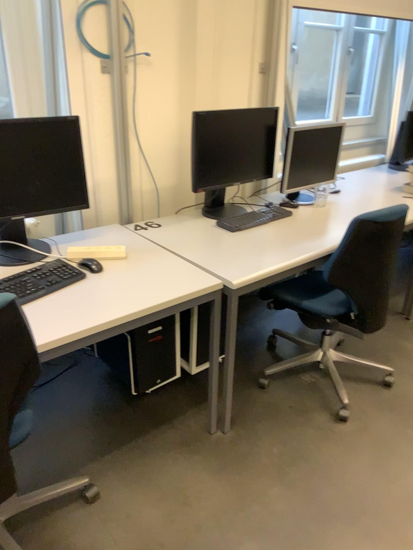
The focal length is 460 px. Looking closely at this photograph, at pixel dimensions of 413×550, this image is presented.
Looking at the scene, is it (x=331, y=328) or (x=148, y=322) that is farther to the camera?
(x=331, y=328)

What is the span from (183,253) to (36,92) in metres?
1.31

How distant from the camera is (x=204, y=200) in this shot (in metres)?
2.34

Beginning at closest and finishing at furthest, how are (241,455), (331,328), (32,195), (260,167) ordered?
(32,195) → (241,455) → (331,328) → (260,167)

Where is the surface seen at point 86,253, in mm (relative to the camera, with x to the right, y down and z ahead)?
(-485, -63, 1846)

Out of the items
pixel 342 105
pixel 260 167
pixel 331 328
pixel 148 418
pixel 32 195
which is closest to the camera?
pixel 32 195

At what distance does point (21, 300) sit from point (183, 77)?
1.42 metres

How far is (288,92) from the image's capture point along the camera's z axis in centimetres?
275

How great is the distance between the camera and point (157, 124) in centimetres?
229

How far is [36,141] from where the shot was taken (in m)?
1.69

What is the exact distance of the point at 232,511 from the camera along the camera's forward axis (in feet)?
5.35

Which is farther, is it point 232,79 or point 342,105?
point 342,105

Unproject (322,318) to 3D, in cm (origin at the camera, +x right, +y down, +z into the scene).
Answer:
(55, 23, 214)

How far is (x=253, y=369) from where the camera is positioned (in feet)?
7.72

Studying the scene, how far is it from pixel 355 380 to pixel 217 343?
812 mm

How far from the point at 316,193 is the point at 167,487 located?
1.85 m

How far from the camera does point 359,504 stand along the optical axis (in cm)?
166

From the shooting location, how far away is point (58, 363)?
235cm

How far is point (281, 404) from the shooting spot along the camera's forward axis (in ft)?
7.03

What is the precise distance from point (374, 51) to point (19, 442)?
410cm

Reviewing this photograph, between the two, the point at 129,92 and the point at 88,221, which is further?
the point at 88,221

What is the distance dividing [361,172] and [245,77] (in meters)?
1.43

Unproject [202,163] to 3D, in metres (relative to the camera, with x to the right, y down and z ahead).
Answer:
(-0.02, -0.50, 2.13)
